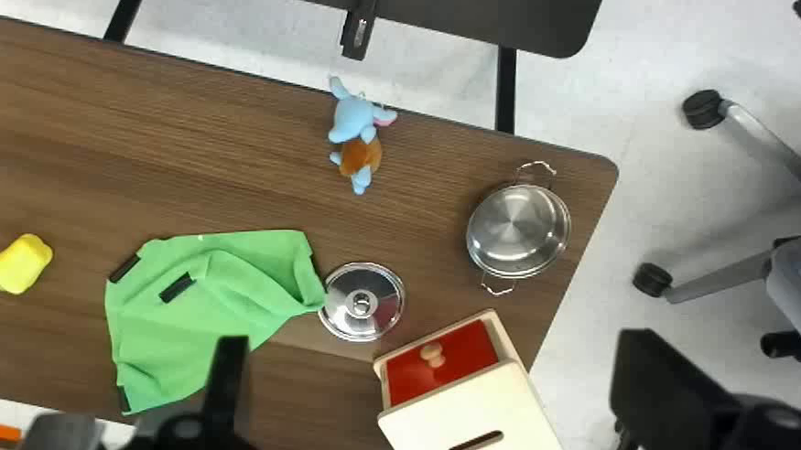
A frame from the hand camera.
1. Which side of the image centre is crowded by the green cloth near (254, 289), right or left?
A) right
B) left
B)
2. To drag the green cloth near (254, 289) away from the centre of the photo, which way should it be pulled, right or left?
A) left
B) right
A)
